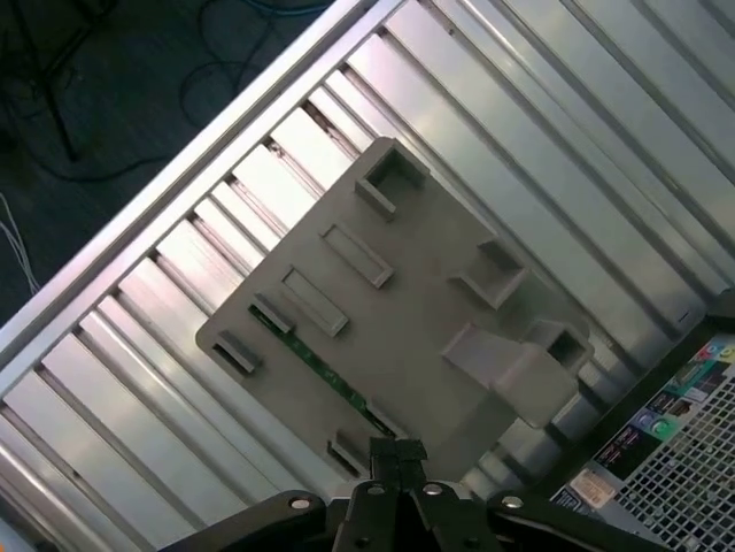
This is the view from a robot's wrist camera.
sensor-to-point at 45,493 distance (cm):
33.5
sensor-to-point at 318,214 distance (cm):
33.1
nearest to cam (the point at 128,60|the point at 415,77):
point at 415,77
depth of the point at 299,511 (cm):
10.7
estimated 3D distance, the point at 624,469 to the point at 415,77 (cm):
31.0
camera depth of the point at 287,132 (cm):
33.7
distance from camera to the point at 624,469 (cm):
29.6
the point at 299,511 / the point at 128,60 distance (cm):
134.4
